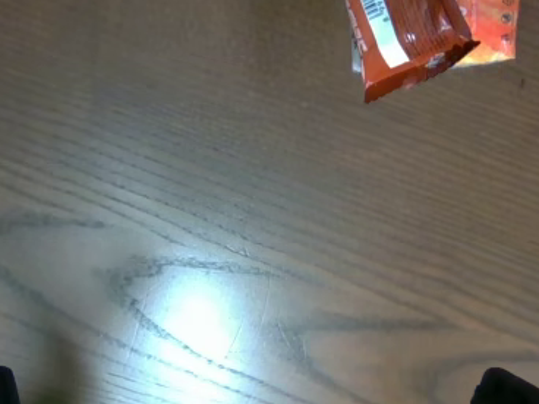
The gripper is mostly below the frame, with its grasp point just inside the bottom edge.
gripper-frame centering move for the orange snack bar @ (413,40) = 71 millimeters to the right, 55 millimeters up.
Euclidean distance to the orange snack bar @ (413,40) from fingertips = 167 millimeters.
